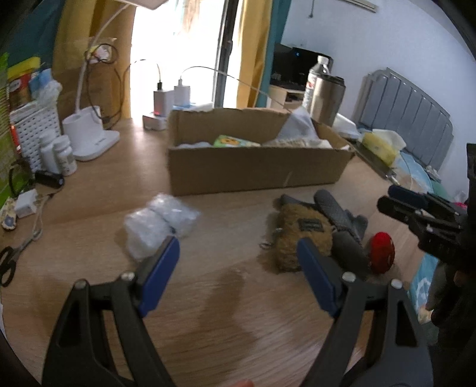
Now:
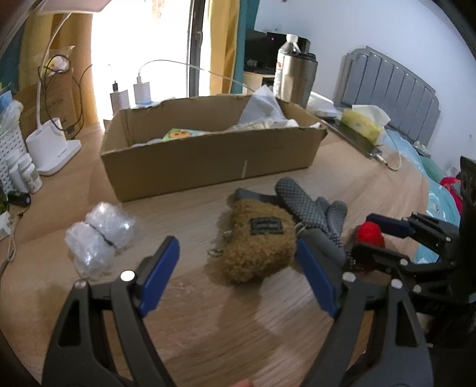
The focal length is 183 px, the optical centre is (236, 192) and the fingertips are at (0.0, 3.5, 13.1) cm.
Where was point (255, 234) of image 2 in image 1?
[304, 231]
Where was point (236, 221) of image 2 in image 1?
[285, 220]
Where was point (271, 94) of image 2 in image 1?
[307, 114]
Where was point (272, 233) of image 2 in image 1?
[316, 230]
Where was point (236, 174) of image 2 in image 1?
[279, 183]
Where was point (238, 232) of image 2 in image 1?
[288, 229]
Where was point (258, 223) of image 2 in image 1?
[305, 222]
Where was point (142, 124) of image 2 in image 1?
[192, 127]
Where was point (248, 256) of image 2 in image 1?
[299, 247]
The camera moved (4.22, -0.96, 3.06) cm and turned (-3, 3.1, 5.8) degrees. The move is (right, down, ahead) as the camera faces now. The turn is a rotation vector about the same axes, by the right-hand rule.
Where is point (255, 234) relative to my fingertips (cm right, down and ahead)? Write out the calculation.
Same point in image 1: (304, 231)
Lens distortion: too large to triangulate
Depth by eye ~ 13.2 cm
Right of the camera = (x - centre x) * depth / focal length = (255 - 236) * 13.2 / 183 = 1.4 cm
Down from the camera = (y - centre y) * depth / focal length = (234 - 192) * 13.2 / 183 = 3.0 cm
From the fingertips = (right, down, depth) - fingertips = (1.4, 3.0, 13.2) - (0.0, 3.5, 13.1) = (1.4, -0.5, 0.1) cm
Between the fingers? yes
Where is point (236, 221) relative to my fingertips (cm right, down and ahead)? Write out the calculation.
Same point in image 1: (285, 220)
Lens distortion: small
With the camera's turn undone = (285, 220) rotated by (3, -3.1, -5.8) degrees = (276, 205)
Shift in x = 276 - 236 = 40 px
Pixels from centre = 276 - 236 = 40 px
Depth = (focal length * move right - pixels from centre * move ahead) / shift = (183 * 4.22 - 40 * 3.06) / 40 = (772.26 - 122.4) / 40 = 649.86 / 40 = 16.2 cm
Right of the camera = (x - centre x) * depth / focal length = (236 - 236) * 16.2 / 183 = 0.0 cm
Down from the camera = (y - centre y) * depth / focal length = (221 - 192) * 16.2 / 183 = 2.6 cm
From the fingertips = (right, down, depth) - fingertips = (0.0, 2.6, 16.2) - (0.0, 3.5, 13.1) = (0.0, -0.9, 3.1) cm
Between the fingers? no
